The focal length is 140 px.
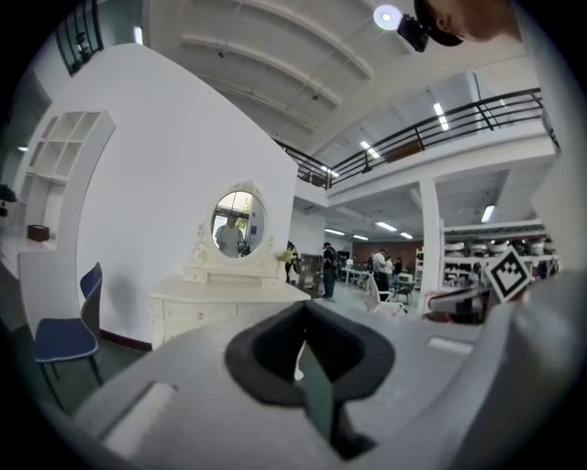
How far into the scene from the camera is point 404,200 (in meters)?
2.82

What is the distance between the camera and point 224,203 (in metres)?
1.05

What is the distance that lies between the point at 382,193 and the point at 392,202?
3.708 feet

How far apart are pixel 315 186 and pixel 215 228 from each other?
292.5 centimetres

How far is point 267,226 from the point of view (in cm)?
120.6

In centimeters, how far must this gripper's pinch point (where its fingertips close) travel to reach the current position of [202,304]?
74.3

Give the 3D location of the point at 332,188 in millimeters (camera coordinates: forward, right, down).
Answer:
(3414, 872, -1138)

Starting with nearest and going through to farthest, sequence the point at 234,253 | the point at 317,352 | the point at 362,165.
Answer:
1. the point at 317,352
2. the point at 234,253
3. the point at 362,165

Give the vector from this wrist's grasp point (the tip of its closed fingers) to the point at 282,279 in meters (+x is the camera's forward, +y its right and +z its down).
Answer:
(1.093, -0.155, 0.366)

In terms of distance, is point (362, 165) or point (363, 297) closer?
point (362, 165)

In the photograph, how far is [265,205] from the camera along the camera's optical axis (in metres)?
1.20

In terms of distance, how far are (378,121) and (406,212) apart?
314.7 centimetres

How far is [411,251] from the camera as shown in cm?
491.6

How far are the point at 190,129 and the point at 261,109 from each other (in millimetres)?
4331

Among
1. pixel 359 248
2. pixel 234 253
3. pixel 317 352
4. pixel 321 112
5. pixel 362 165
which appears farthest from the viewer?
pixel 359 248

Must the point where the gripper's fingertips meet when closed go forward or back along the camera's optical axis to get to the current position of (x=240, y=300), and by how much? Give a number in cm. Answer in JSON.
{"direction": "forward", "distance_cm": 57.5}

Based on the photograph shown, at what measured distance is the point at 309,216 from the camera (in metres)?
4.70

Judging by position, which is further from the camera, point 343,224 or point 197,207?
point 343,224

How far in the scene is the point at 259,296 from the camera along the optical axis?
2.613 ft

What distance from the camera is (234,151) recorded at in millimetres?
1064

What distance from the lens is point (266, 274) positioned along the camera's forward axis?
1.08 m

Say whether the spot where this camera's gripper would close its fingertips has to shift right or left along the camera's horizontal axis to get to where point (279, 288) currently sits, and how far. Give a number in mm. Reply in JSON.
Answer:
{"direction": "left", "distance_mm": 154}

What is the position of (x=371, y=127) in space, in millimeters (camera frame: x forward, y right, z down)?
(3778, 2540, -3669)

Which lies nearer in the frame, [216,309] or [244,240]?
[216,309]

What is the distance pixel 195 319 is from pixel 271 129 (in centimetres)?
597.8

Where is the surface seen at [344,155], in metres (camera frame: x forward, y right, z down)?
(4.961, 1.826, -3.084)

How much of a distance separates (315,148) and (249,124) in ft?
12.91
